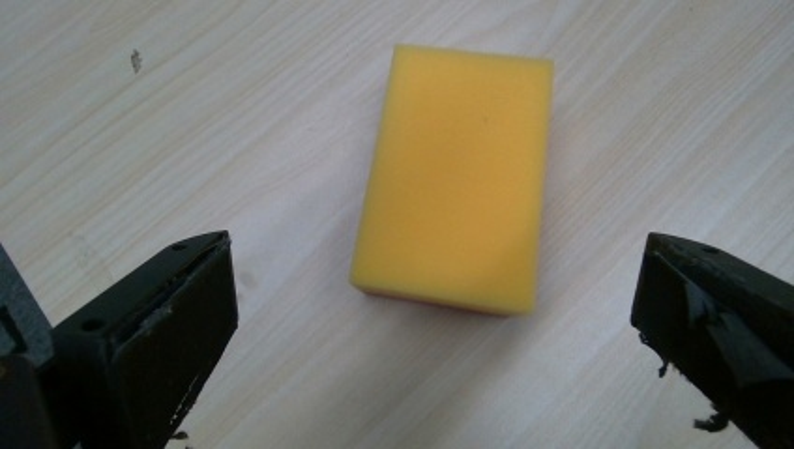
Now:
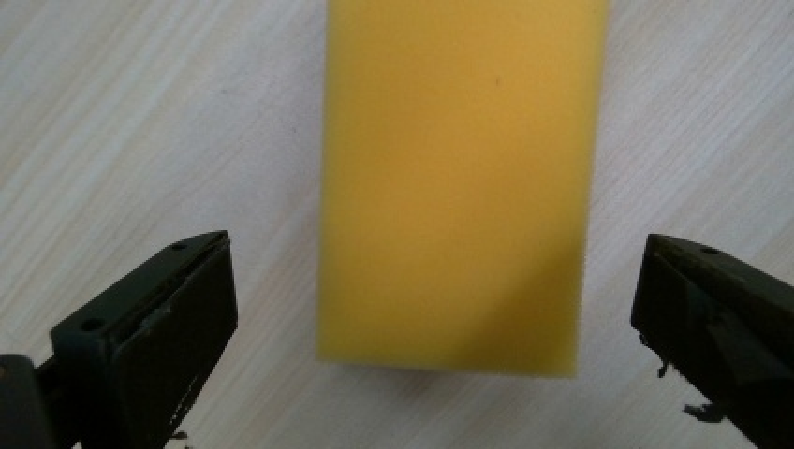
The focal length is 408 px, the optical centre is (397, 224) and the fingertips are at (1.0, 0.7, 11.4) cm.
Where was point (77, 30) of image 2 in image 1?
[226, 88]
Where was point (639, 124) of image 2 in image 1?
[586, 170]
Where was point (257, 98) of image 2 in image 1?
[330, 135]
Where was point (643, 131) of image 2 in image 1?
[589, 175]
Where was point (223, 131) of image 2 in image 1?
[304, 153]
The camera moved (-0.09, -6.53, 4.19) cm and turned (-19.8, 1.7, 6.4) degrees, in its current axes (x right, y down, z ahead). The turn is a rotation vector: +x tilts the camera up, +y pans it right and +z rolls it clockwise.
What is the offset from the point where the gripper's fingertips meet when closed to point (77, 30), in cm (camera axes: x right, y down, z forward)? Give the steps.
In image 1: (226, 88)
Lens distortion: small
Without the rotation = (226, 88) rotated by (19.8, -1.7, -6.4) degrees = (150, -73)
Parallax in y = -73 - 30 = -103 px
Pixels from centre = -73 - 224 = -297 px
Depth = (focal length * move down - pixels from centre * move ahead) / parallax = (408 * (-6.53) - (-297) * 4.19) / (-103) = (-2664.24 - (-1244.43)) / (-103) = -1419.81 / (-103) = 13.8 cm
Right of the camera = (x - centre x) * depth / focal length = (77 - 397) * 13.8 / 408 = -10.8 cm
Down from the camera = (y - centre y) * depth / focal length = (30 - 224) * 13.8 / 408 = -6.6 cm
Offset = (right, down, depth) - fingertips = (-10.8, -6.6, 13.8) - (1.0, 0.7, 11.4) = (-11.8, -7.3, 2.4) cm
Between the fingers? no
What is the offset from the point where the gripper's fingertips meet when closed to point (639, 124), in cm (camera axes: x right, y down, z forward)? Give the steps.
In image 1: (586, 170)
Lens distortion: small
Without the rotation = (586, 170) rotated by (19.8, -1.7, -6.4) degrees = (578, -9)
Parallax in y = -9 - 124 = -133 px
Pixels from centre = -9 - 224 = -233 px
Depth = (focal length * move down - pixels from centre * move ahead) / parallax = (408 * (-6.53) - (-233) * 4.19) / (-133) = (-2664.24 - (-976.27)) / (-133) = -1687.97 / (-133) = 12.7 cm
Right of the camera = (x - centre x) * depth / focal length = (639 - 397) * 12.7 / 408 = 7.5 cm
Down from the camera = (y - centre y) * depth / focal length = (124 - 224) * 12.7 / 408 = -3.1 cm
Offset = (right, down, depth) - fingertips = (7.5, -3.1, 12.7) - (1.0, 0.7, 11.4) = (6.5, -3.8, 1.3) cm
Between the fingers? no
